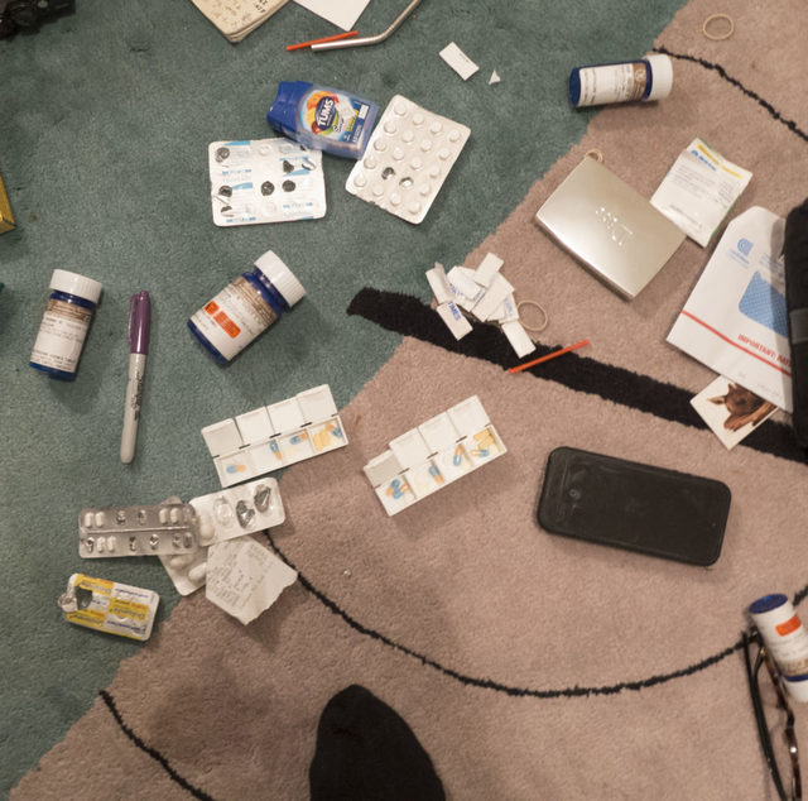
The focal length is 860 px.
Measured in 3D, the distance from the black smartphone near (634, 505) to the silver foil blister pack near (138, 531) is 390 millimeters.
A ruler laid along the black smartphone near (634, 505) would read about 149 millimeters.
Measured from the camera, the silver foil blister pack near (138, 531) is 656 millimeters away.
